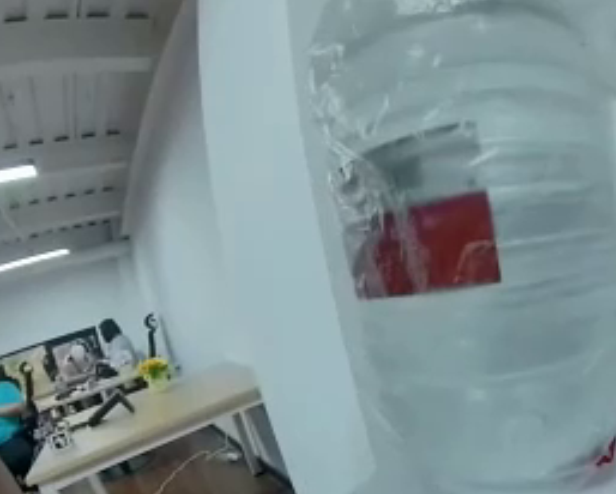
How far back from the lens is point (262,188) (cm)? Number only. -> 86
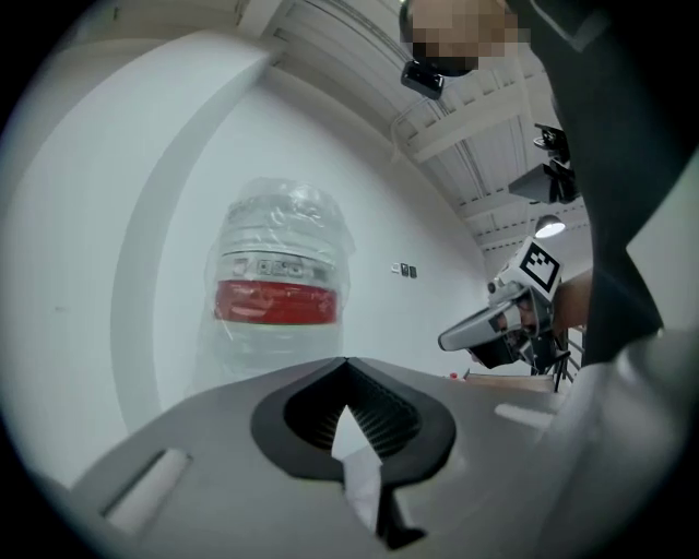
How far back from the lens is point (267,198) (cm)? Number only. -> 22
